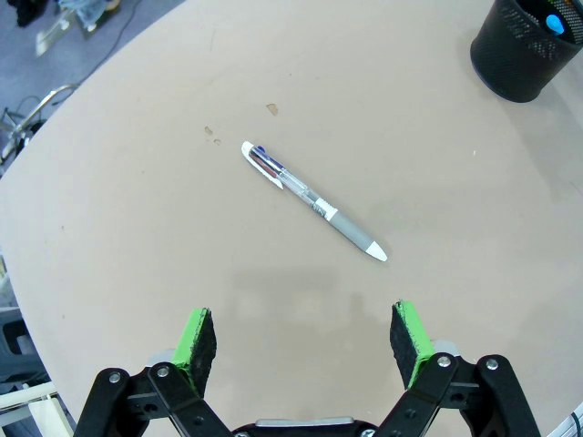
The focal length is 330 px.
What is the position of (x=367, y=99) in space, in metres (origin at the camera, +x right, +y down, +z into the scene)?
(0.062, -0.102, 0.254)

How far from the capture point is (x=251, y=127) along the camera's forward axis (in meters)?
0.265

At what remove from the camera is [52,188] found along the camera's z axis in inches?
11.49

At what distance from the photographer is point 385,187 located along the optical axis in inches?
9.61

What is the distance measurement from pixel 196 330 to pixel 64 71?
1994mm

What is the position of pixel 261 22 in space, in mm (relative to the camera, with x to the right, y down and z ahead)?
(-28, -193, 276)

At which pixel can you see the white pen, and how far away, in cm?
(314, 201), 24.3 cm

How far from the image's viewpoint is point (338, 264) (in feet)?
0.797

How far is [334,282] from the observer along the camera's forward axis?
24.2 centimetres

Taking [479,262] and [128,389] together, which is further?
[479,262]

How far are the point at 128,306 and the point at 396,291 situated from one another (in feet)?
0.743

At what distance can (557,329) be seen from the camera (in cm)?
20.7

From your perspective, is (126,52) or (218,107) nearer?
(218,107)

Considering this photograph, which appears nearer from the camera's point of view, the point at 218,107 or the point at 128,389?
the point at 128,389

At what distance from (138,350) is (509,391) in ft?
0.923

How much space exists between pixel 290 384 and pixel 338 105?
0.745 feet

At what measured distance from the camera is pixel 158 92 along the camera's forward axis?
0.283 m

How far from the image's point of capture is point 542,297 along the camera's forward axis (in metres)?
0.214
